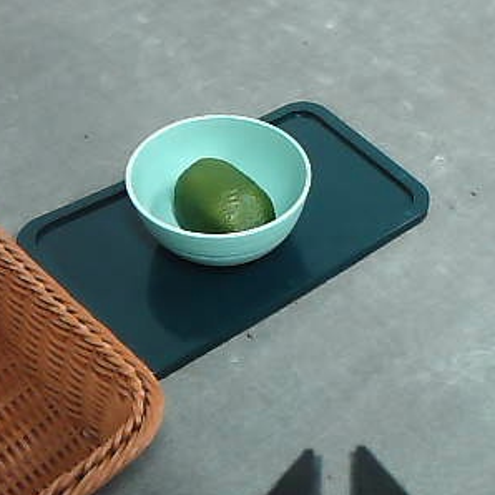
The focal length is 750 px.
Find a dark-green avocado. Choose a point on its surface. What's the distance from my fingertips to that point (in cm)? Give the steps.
Where the fingertips would meet: pixel (343, 471), depth ≈ 12.3 cm
Dark-green avocado: pixel (223, 198), depth ≈ 48.7 cm
Ahead = object depth - fingertip depth = 48.7 - 12.3 = 36.4 cm
Right of the fingertips ≈ -7.4 cm
Down from the fingertips ≈ -8.9 cm
Straight-line distance = √(ahead² + right² + down²) = √(36.4² + (-7.4)² + (-8.9)²) = 38.2 cm
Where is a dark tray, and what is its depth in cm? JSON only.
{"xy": [357, 205], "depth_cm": 55.6}
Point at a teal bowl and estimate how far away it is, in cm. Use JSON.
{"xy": [160, 158], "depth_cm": 50.9}
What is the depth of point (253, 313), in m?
0.488
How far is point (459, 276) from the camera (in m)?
0.521
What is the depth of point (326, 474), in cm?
42.2
